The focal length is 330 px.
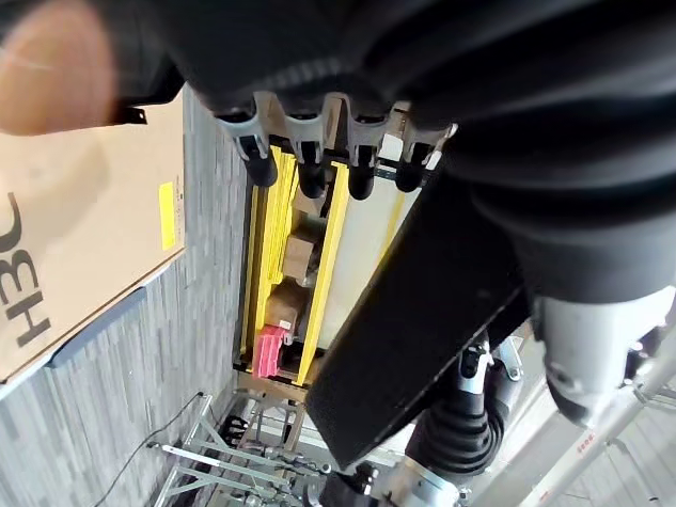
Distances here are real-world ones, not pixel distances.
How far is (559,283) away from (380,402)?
0.385 feet

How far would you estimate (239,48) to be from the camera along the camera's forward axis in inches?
2.67

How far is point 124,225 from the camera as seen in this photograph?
44.1 cm

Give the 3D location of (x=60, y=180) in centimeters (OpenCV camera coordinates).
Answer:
(-27.1, -7.0, 33.7)

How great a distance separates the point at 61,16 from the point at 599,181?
38.7 cm

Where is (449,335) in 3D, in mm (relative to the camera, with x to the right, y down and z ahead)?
(45, 34, 133)

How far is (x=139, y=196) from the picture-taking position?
45.8cm

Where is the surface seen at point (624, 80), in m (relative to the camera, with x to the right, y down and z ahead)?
(0.037, -0.022, 0.044)

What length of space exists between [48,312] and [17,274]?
5.5cm

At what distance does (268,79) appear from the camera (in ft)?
0.245

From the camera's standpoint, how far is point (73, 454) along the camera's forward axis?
1.211 meters

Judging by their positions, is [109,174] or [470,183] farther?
[109,174]

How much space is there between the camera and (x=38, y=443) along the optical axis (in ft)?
3.445

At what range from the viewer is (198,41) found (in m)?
0.068

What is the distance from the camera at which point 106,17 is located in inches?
12.03

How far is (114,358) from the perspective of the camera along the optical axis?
1319 millimetres

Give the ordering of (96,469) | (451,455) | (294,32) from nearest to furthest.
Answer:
1. (294,32)
2. (451,455)
3. (96,469)

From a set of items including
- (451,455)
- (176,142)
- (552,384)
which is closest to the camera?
(552,384)

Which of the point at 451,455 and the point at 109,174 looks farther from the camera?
the point at 109,174

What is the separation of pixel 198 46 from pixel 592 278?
9.0 cm

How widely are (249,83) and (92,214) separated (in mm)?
401

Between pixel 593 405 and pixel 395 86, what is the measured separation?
104 millimetres

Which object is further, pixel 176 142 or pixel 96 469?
pixel 96 469
